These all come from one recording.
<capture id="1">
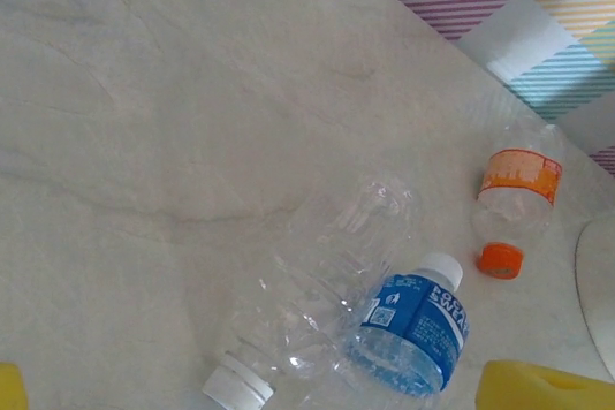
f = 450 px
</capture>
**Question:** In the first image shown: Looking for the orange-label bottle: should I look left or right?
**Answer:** right

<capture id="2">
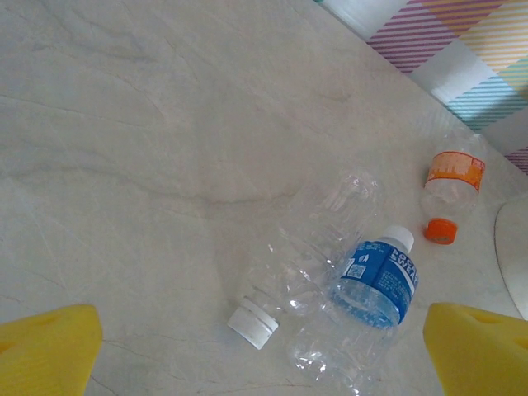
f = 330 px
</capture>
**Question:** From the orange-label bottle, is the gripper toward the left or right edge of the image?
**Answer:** left

